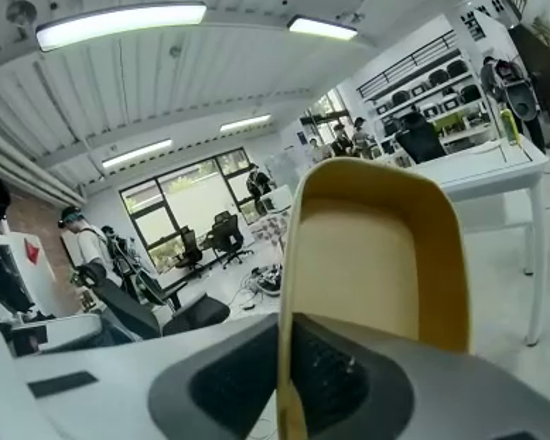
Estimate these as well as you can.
For this image, determine the depth of pixel x=236, y=84.
A: 10.5 ft B: 2.7 ft C: 21.0 ft D: 5.3 ft
A: 10.5 ft
Now find how far pixel x=217, y=102 is from pixel x=96, y=135.
A: 14.7 ft B: 6.9 ft
B: 6.9 ft
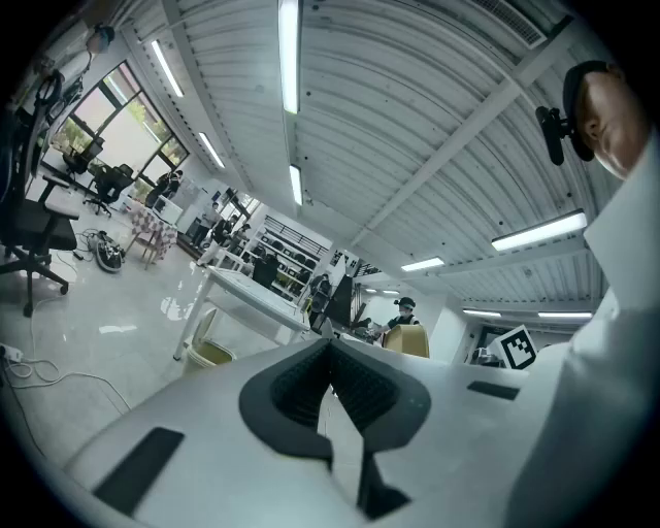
For this image, determine the depth of pixel x=453, y=179.
A: 4.9 ft B: 2.9 ft C: 8.5 ft
A: 4.9 ft
Now find how far the trash bin at x=209, y=353 is from the container at x=409, y=339.
A: 2.0 ft B: 3.6 ft C: 1.2 ft D: 0.6 ft
B: 3.6 ft
